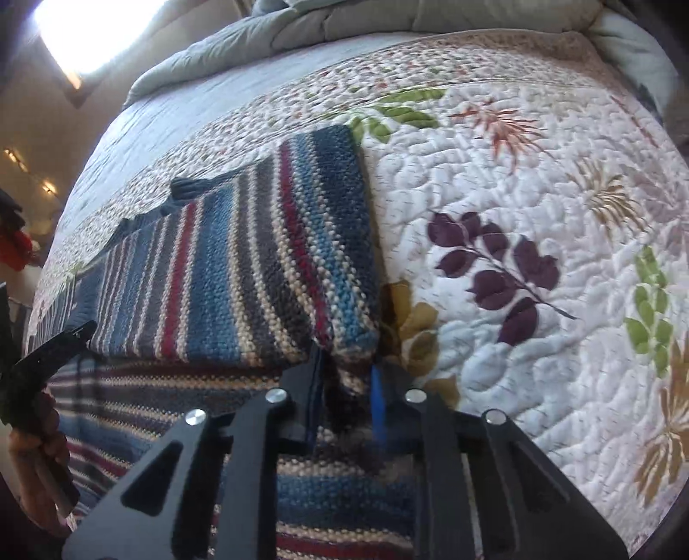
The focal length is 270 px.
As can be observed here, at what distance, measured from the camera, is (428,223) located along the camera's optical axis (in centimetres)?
15.4

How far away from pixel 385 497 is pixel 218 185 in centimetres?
27.3

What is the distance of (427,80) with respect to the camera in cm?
21.8

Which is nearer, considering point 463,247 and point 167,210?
point 463,247

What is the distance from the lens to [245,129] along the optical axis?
27.7 centimetres

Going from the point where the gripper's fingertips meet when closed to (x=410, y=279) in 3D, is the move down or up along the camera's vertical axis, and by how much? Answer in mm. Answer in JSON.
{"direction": "up", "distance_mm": 39}

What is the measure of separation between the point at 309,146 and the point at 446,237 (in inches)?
4.49

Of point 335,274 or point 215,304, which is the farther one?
point 215,304

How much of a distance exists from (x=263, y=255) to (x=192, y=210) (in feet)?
0.41

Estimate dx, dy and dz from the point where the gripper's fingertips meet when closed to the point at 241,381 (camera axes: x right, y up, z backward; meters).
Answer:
(-0.060, -0.018, -0.003)

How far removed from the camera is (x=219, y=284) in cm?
15.4

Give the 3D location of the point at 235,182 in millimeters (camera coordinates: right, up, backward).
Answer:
(-97, 87, -202)

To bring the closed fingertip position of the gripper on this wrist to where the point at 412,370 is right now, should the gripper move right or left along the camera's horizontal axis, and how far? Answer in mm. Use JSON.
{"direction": "right", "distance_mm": 31}

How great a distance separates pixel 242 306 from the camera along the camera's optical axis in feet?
0.46

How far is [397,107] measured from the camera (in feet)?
0.69

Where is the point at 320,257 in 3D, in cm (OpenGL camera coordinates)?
(-1.3, 1.2, -12.7)

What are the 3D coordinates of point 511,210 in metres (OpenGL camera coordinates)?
(0.105, 0.046, -0.142)

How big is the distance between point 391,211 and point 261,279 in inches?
3.57

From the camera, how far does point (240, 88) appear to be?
38.2 cm

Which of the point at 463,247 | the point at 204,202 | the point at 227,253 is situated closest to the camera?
the point at 463,247

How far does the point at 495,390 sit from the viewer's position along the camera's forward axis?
0.357 ft

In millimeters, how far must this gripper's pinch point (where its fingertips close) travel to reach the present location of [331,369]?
22

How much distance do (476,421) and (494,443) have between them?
0.044 feet

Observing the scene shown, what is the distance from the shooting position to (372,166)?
0.18 m

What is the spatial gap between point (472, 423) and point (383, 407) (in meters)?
0.03

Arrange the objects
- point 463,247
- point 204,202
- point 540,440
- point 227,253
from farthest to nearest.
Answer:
point 204,202 > point 227,253 > point 463,247 > point 540,440
